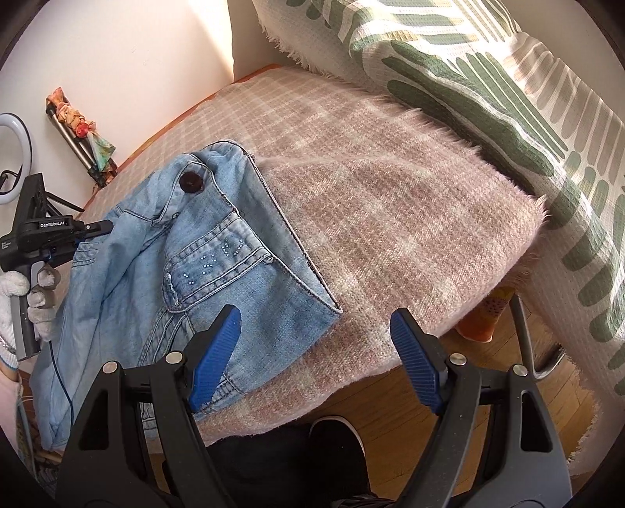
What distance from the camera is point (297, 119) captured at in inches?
11.16

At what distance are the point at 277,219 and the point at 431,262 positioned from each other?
0.11 m

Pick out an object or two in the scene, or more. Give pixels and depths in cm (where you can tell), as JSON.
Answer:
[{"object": "pants", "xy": [203, 250], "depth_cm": 16.6}, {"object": "dark button", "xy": [190, 183], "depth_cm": 19.2}, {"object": "dark shoe", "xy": [336, 437]}]

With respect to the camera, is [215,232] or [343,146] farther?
[343,146]

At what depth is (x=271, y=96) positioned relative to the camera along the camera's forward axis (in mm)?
350

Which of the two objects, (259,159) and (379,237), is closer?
(379,237)

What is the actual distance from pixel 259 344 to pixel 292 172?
0.15 m

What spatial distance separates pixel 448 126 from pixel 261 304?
26.8 cm

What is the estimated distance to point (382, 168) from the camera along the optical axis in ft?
0.63

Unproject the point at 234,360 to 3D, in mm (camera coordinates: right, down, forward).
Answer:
(-49, 71, 136)

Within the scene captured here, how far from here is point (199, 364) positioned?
0.07m

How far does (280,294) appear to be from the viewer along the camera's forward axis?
14.8 centimetres

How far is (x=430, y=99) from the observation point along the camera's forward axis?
0.23 m

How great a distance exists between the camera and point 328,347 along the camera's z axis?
142 mm

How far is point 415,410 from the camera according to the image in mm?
414

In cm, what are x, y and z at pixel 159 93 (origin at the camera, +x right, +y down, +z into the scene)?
(-39.2, -39.5, 43.1)

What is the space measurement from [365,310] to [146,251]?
0.20m

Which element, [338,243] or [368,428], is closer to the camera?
[338,243]
